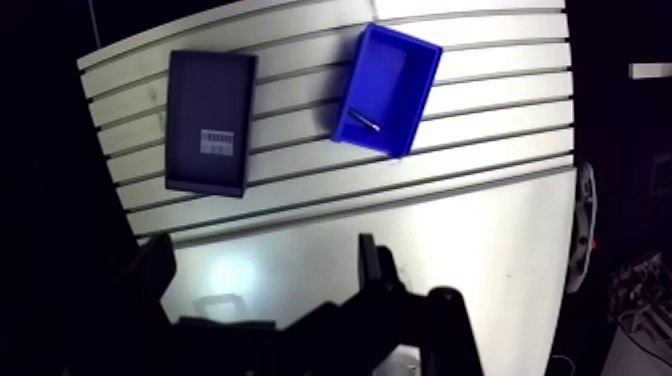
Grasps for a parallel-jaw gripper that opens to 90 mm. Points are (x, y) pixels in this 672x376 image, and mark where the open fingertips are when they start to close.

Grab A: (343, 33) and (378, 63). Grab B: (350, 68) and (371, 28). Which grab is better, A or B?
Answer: A

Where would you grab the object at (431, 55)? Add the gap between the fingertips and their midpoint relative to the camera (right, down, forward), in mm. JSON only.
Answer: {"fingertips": [[344, 48], [366, 83]], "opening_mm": 55, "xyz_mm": [30, -173, 480]}

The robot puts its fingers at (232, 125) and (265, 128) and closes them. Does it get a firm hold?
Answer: Yes

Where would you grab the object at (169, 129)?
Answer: [[237, 125], [260, 128]]

